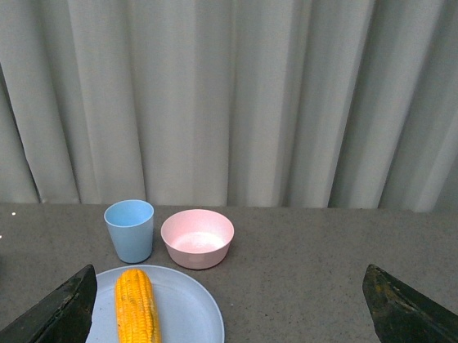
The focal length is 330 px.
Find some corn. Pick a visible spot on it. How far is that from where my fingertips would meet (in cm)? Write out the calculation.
Where the fingertips would meet: pixel (222, 273), depth ≈ 10.0 cm
Corn: pixel (137, 325), depth ≈ 37.1 cm
Ahead = object depth - fingertip depth = 37.1 - 10.0 = 27.1 cm
Right of the fingertips ≈ -7.5 cm
Down from the fingertips ≈ 12.1 cm
Total distance = √(ahead² + right² + down²) = √(27.1² + (-7.5)² + 12.1²) = 30.6 cm
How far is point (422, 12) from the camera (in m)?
0.490
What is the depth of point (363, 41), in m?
0.519
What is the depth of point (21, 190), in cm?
68.7
